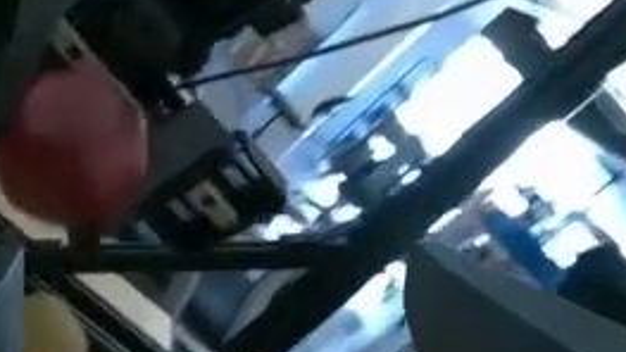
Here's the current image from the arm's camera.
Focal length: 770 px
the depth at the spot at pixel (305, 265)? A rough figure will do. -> 69 cm
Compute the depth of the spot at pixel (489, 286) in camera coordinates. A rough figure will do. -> 10 cm
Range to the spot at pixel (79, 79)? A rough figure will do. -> 22 cm
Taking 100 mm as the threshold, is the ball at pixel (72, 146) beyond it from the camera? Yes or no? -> yes
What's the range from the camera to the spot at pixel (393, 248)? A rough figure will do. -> 69 cm
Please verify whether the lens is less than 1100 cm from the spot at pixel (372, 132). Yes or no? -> yes
